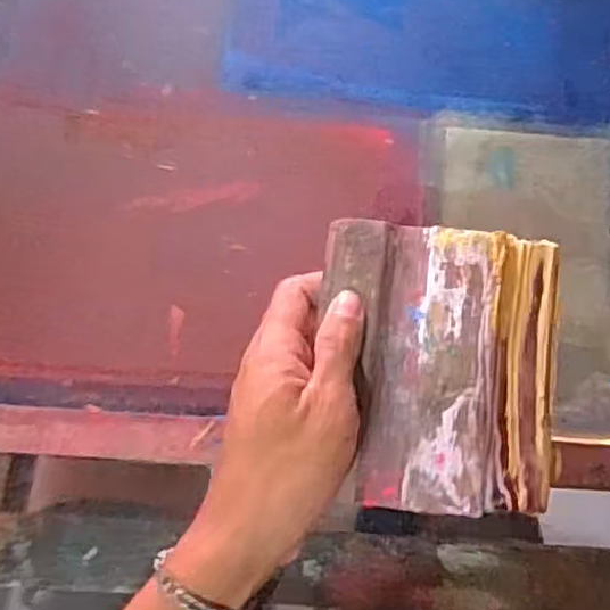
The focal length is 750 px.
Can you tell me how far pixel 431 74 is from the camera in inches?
19.13

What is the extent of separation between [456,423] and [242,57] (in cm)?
28.8

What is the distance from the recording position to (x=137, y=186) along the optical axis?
0.482 m

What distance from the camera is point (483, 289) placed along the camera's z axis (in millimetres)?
348

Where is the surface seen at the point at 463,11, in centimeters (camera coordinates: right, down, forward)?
(11.1, -20.4, 49.5)

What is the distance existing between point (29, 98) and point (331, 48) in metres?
0.197

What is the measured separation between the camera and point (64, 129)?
492mm

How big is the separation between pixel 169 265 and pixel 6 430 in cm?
12.3

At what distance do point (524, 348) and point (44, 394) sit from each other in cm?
27.4

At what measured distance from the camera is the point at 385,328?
1.171 ft

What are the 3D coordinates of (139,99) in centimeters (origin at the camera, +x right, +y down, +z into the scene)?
(-10.4, -13.6, 49.5)

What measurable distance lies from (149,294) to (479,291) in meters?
0.211

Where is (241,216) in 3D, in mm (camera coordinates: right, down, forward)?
(-36, -57, 473)

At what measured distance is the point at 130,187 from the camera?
48.2 cm

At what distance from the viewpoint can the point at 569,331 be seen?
0.441 meters

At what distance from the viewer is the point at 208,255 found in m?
0.468

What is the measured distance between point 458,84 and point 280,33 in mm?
124

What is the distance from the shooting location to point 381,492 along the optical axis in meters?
0.348
